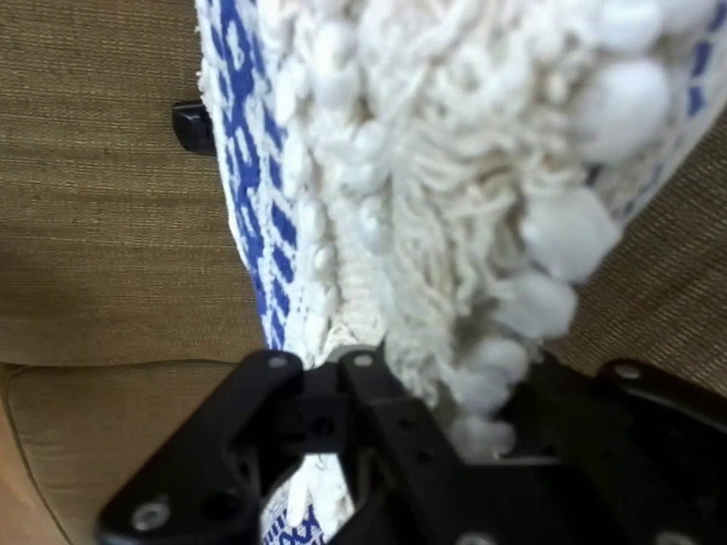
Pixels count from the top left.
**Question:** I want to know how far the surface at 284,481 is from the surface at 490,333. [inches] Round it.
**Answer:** Approximately 2 in

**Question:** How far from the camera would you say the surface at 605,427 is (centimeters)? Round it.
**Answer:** Approximately 10 cm

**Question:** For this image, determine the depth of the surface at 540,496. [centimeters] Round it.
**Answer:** Approximately 9 cm

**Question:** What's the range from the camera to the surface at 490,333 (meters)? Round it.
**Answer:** Approximately 0.11 m

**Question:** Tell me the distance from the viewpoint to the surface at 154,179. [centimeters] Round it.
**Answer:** Approximately 55 cm

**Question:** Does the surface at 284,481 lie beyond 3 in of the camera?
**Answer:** Yes

